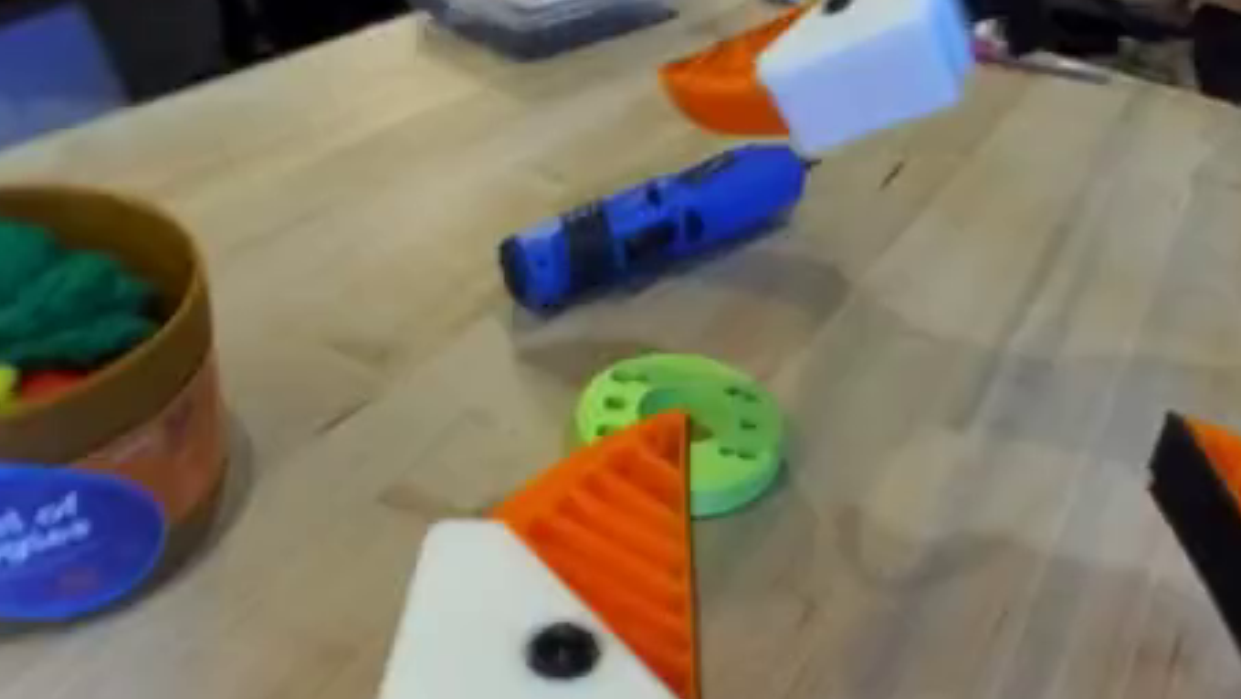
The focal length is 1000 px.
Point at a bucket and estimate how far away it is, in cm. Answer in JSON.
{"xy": [12, 445], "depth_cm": 26.8}
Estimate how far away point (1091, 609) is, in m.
0.39
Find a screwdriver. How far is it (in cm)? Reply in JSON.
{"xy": [653, 220], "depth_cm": 51.3}
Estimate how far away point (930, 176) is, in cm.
67.1
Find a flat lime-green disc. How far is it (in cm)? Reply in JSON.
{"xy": [738, 459], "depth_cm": 40.1}
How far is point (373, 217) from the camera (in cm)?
55.2
